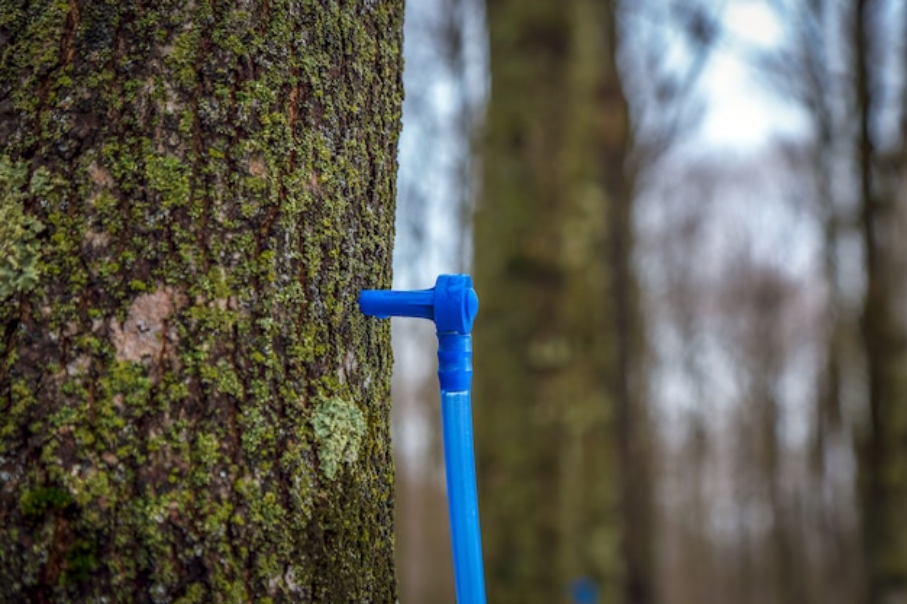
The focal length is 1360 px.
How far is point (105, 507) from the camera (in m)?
0.465
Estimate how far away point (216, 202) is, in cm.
48.8
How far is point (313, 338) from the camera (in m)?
0.502
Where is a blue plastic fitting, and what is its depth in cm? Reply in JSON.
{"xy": [428, 303], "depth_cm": 52.1}
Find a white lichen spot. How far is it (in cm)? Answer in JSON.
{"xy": [336, 433], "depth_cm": 50.3}
